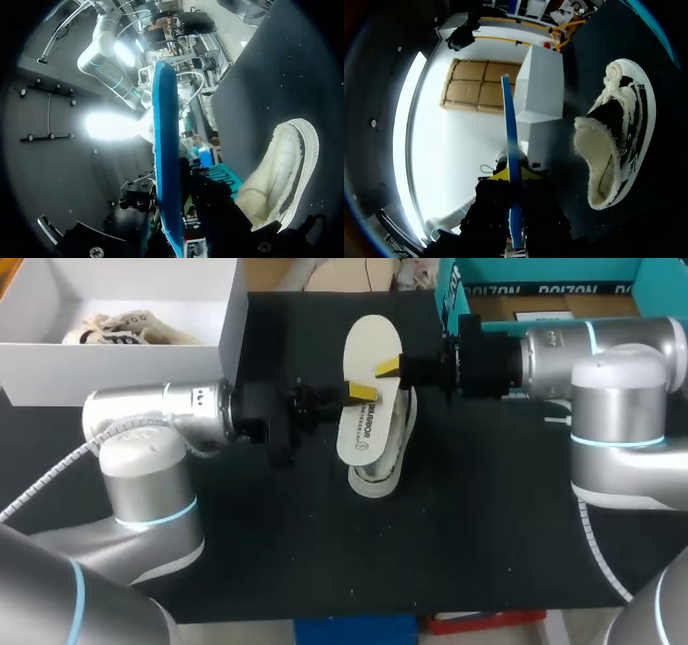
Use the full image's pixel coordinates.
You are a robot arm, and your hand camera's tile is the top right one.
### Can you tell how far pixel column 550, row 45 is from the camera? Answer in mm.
1722 mm

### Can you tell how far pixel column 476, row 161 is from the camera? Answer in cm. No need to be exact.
148 cm

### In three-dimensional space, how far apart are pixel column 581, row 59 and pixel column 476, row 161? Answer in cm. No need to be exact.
159 cm

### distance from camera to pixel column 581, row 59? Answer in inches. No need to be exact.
11 in

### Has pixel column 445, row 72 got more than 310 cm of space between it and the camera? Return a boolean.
false

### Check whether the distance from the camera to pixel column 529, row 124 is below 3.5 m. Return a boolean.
true

